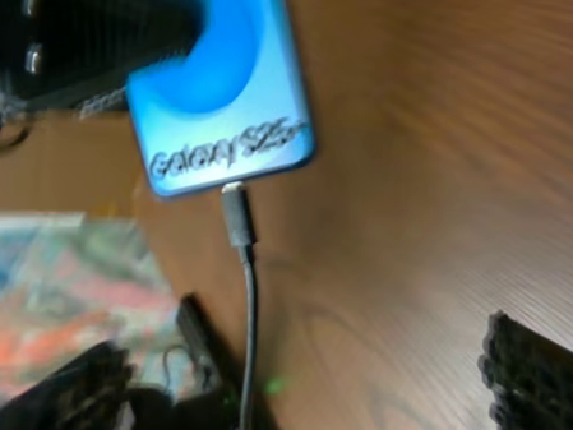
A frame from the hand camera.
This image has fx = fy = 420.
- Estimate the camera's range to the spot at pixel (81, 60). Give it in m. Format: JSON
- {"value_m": 0.155}
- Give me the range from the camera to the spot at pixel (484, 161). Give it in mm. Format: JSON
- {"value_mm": 293}
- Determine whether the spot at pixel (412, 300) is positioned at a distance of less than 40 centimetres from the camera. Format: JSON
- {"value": true}
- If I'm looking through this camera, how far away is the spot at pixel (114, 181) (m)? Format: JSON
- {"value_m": 0.893}
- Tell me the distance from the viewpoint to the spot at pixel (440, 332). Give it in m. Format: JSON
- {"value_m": 0.320}
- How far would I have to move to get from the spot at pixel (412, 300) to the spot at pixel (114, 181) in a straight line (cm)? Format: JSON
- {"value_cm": 74.3}
